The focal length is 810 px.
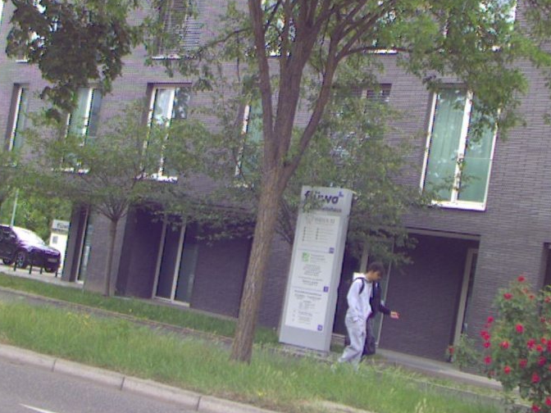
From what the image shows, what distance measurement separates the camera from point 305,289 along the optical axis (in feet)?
50.1

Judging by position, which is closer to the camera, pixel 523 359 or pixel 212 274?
pixel 523 359

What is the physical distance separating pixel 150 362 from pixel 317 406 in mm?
2051

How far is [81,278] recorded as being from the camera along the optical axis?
1063 inches

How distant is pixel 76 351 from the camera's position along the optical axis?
9.19 m

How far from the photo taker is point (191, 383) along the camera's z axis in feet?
27.4

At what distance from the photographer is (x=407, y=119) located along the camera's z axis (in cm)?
1922

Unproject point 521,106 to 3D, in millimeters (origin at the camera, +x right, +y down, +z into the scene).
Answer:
(3279, -1266, 11058)

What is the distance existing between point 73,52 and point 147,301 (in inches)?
346

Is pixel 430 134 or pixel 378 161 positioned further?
pixel 430 134

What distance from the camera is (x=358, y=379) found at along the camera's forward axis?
1027 centimetres

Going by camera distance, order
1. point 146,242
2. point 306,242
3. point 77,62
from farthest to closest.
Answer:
1. point 146,242
2. point 306,242
3. point 77,62

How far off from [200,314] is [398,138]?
6141 millimetres

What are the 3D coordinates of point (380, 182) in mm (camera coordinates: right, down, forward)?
(2098, -447, 16458)

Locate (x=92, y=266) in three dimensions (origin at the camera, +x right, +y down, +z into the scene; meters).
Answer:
(-5.54, 1.75, 24.14)

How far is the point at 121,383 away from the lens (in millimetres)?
8424

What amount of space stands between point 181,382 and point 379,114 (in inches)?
358

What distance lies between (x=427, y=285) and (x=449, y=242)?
1.12 metres

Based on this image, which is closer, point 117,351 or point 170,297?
point 117,351

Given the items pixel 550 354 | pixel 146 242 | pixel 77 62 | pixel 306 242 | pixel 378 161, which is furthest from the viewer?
pixel 146 242

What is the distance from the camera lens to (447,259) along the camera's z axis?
64.4ft

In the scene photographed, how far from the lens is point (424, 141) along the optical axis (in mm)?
19000

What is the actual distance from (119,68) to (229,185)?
5099mm
